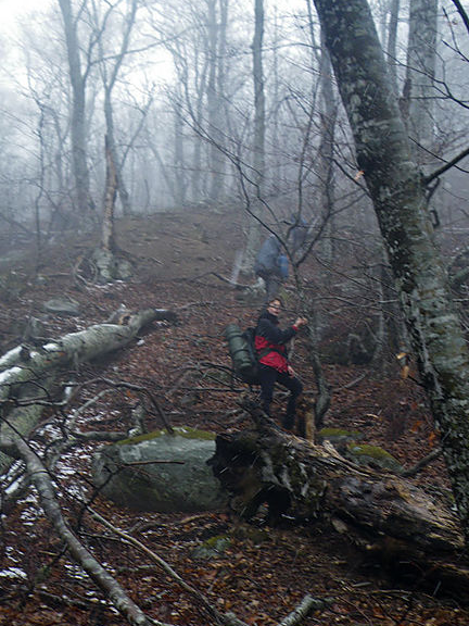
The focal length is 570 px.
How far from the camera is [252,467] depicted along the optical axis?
6.02m

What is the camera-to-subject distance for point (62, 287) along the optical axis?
14.4 m

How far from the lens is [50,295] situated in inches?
538

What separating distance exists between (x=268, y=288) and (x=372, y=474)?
675 cm

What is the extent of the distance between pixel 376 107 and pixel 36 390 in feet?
21.1

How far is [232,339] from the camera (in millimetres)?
8738

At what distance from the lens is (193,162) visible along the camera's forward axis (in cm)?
3380

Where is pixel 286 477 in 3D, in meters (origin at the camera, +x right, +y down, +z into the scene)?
(0.52, 1.68, 5.74)

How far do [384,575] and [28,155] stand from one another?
2216 inches

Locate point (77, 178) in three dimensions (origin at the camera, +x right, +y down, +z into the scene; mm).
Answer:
(-5637, -4757, 20658)

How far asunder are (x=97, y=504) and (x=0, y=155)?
140 feet

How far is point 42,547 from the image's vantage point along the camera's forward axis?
5.07 metres

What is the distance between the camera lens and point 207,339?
36.3 feet

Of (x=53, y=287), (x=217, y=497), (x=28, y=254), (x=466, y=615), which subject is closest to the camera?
(x=466, y=615)

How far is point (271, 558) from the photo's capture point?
5335mm

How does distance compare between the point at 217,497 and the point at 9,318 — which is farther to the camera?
the point at 9,318

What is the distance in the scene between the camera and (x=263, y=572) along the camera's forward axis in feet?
16.7

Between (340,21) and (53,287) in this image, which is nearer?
(340,21)

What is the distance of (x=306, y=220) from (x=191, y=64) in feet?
73.3

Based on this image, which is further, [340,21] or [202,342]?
[202,342]

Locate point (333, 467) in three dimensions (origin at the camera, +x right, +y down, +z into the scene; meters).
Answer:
(0.97, 1.52, 5.53)

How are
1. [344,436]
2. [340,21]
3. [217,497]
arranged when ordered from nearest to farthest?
[340,21], [217,497], [344,436]

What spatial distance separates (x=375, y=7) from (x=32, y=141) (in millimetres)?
41427
